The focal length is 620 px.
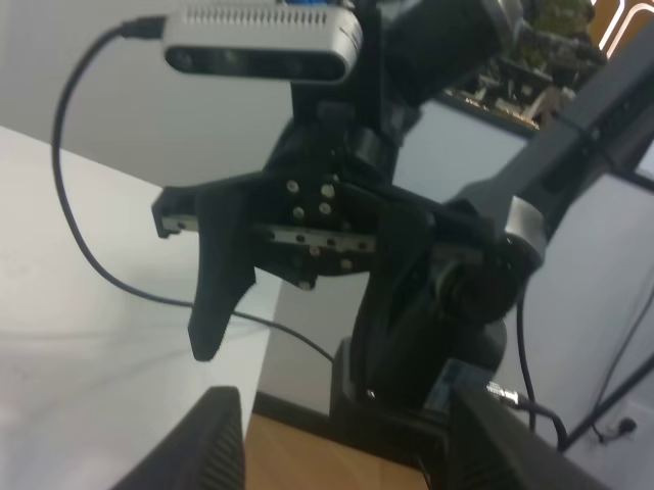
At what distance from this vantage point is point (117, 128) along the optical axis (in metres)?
1.208

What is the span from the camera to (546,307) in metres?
1.333

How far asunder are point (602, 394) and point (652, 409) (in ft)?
0.367

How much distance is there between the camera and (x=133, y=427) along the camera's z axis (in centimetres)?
35.2

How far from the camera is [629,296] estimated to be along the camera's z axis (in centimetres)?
132.0

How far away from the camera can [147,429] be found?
0.356m

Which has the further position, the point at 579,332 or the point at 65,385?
the point at 579,332

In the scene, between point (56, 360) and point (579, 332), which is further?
point (579, 332)

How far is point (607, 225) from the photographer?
1233 millimetres

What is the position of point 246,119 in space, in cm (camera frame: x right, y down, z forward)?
(-15.4, -23.9, 121.6)

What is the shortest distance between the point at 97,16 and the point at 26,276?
78.0 centimetres

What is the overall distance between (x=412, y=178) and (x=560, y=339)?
493 millimetres

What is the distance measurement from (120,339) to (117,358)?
0.058 feet

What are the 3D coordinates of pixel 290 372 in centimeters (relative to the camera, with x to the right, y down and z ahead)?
(-8.0, 30.1, 143.8)

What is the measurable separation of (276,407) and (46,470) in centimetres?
119.4

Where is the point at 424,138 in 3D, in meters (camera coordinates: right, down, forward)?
(0.197, -0.206, 1.236)

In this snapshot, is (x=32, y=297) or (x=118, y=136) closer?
(x=32, y=297)

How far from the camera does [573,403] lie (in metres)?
1.473

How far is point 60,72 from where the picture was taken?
3.629ft

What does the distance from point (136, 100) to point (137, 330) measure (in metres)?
0.866

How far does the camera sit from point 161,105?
46.97 inches
